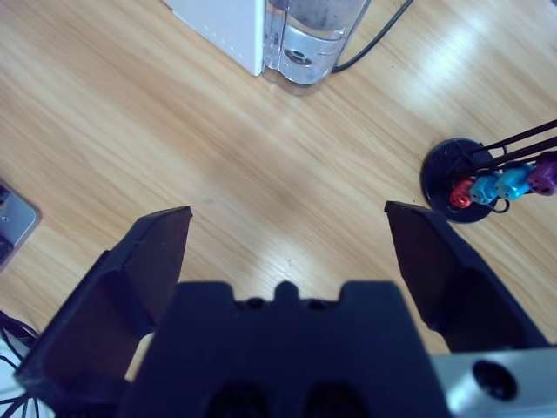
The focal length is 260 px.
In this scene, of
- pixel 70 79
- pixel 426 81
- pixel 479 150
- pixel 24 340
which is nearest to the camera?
pixel 24 340

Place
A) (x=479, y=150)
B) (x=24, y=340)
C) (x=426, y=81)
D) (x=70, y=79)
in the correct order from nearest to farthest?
(x=24, y=340) < (x=70, y=79) < (x=479, y=150) < (x=426, y=81)

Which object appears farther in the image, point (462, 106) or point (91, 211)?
point (462, 106)

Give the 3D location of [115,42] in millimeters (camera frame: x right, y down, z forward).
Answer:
(-197, -206, 292)

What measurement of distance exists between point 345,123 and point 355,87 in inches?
1.92

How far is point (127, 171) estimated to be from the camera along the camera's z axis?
287 mm

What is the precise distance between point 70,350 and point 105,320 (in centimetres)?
1.2

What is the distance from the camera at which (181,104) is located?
29.9cm

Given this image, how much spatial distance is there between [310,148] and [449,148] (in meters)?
0.18

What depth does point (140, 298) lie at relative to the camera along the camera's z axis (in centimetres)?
7.8

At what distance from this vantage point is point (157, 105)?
0.29 m

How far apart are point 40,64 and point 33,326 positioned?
29.1 cm

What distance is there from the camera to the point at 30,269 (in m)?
0.27

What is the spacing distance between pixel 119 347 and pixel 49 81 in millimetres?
359

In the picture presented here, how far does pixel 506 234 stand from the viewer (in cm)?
34.4

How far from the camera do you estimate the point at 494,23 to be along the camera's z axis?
35.8cm

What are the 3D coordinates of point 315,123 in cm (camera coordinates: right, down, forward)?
(3.7, -12.1, 31.8)

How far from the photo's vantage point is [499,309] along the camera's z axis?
0.06 m

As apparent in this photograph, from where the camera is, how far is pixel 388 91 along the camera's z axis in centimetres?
33.3

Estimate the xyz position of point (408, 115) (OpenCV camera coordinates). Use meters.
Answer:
(0.159, -0.137, 0.334)

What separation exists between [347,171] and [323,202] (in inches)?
1.95

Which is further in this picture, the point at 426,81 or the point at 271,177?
the point at 426,81

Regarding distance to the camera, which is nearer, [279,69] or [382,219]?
[279,69]
